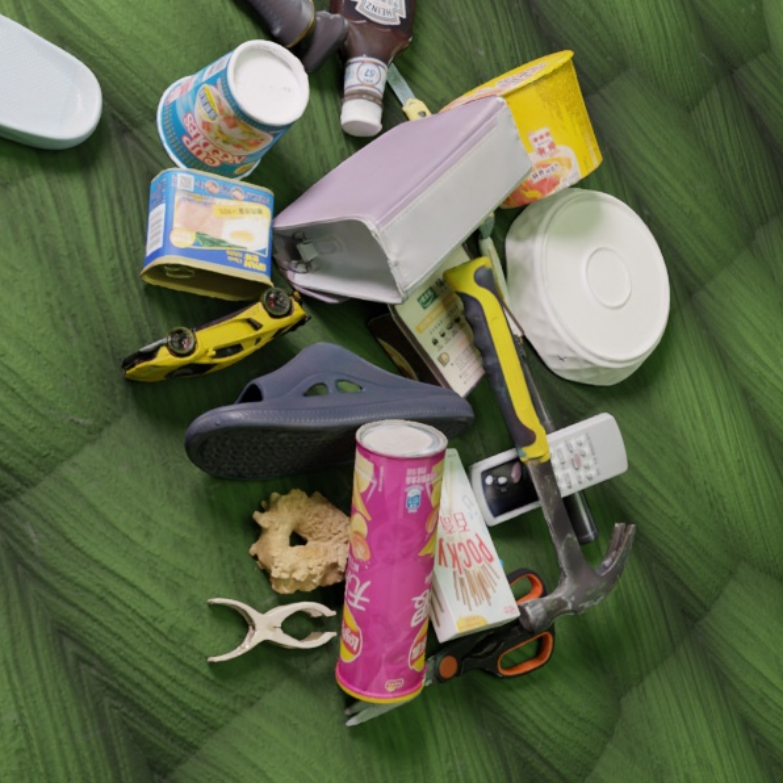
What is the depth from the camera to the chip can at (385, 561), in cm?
92.8
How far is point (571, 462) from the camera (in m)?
1.082
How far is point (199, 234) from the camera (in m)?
0.934
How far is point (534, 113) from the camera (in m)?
1.091
